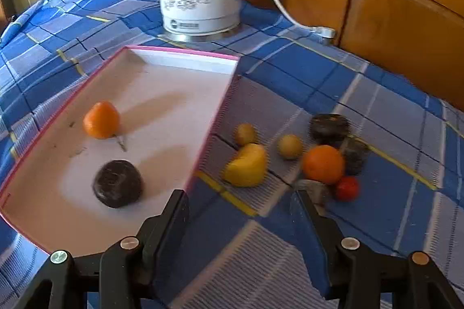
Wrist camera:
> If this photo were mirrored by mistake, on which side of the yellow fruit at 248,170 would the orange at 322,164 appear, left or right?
Left
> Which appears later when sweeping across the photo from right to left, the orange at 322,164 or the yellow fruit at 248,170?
The yellow fruit
